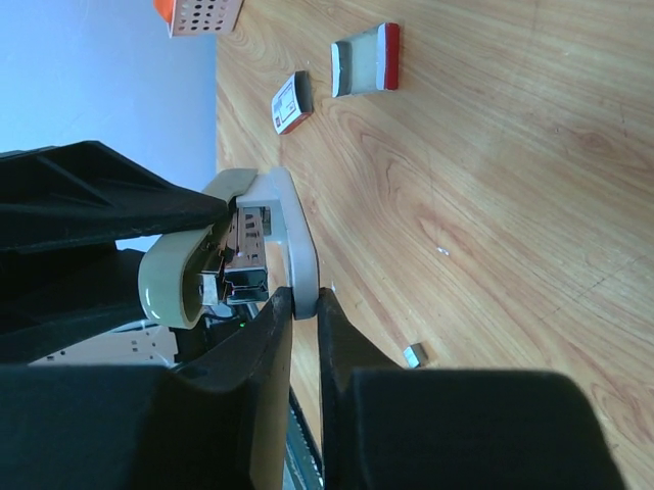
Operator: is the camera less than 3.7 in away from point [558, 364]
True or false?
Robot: False
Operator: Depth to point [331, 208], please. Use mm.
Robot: 357 mm
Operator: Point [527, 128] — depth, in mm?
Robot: 174 mm
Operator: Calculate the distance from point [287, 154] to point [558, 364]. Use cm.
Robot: 33.0 cm
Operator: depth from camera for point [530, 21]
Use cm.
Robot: 16.5 cm
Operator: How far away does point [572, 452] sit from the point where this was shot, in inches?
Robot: 1.2 in
